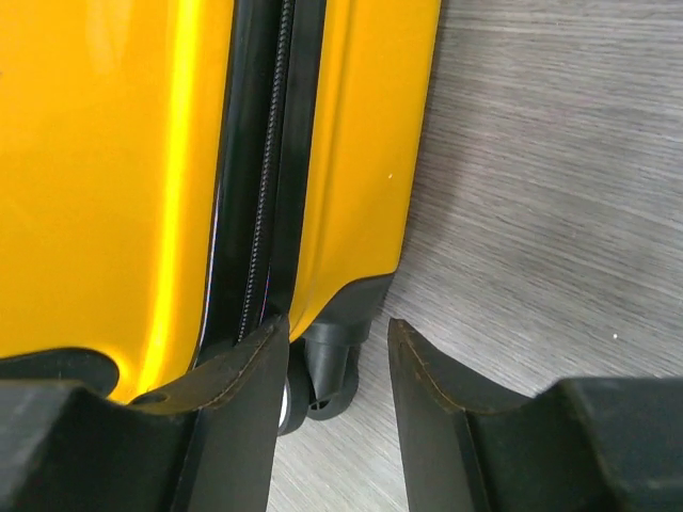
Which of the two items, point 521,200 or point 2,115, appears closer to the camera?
point 2,115

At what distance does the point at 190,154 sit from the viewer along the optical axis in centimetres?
11.6

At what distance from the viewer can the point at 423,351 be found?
4.35 inches

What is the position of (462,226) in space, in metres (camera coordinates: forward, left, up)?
(0.215, -0.062, 0.015)

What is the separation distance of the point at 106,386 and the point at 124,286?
30 millimetres

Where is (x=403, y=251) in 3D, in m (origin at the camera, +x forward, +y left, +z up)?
(0.237, -0.034, 0.003)

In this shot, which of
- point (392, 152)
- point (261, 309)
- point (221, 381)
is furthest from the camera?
point (392, 152)

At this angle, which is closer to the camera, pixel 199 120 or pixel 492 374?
pixel 199 120

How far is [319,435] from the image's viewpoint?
0.290 metres

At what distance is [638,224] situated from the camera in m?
0.168

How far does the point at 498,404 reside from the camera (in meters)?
0.077

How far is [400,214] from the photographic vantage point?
20.2 cm

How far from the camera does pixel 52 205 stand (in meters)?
0.098

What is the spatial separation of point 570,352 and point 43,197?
203mm

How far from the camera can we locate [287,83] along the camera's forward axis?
0.130 metres

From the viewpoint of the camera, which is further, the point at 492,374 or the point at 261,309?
the point at 492,374

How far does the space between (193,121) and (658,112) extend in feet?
0.565

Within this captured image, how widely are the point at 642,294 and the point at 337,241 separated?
0.414ft

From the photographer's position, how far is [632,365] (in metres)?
0.172

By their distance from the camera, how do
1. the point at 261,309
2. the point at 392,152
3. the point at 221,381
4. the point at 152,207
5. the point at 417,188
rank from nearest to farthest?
1. the point at 221,381
2. the point at 152,207
3. the point at 261,309
4. the point at 392,152
5. the point at 417,188

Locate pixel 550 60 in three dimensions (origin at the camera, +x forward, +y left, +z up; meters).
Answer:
(0.185, -0.092, 0.087)

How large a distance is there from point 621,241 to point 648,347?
0.044 metres

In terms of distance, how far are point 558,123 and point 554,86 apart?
0.64 inches
